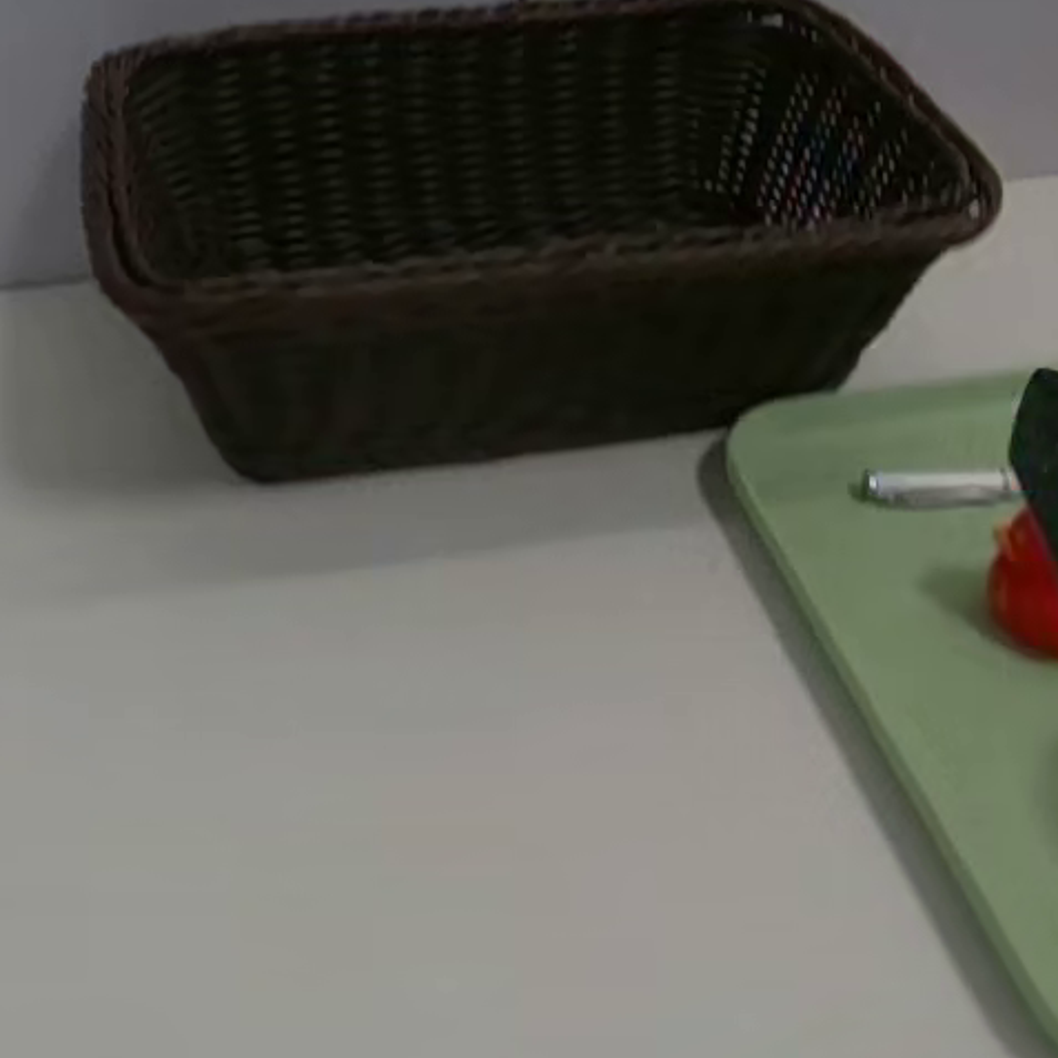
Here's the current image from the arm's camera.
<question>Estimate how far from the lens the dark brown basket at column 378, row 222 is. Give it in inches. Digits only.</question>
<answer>23.6</answer>
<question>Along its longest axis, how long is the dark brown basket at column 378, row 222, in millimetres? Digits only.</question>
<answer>286</answer>
